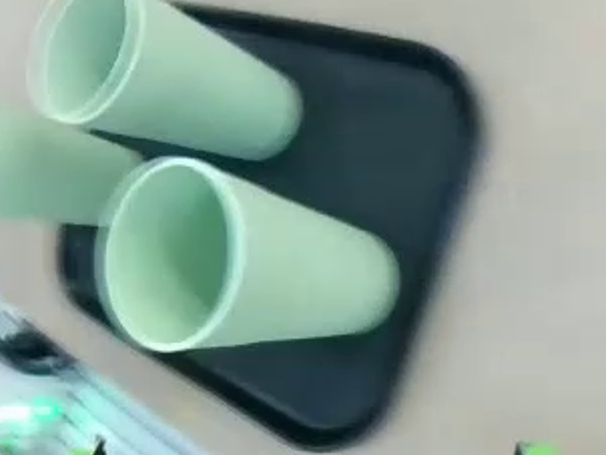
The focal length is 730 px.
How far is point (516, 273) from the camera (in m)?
0.39
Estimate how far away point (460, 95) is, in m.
0.41
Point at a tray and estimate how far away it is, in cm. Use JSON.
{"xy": [422, 107], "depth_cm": 43.5}
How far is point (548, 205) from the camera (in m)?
0.39
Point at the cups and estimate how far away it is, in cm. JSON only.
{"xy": [241, 269], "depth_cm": 29.9}
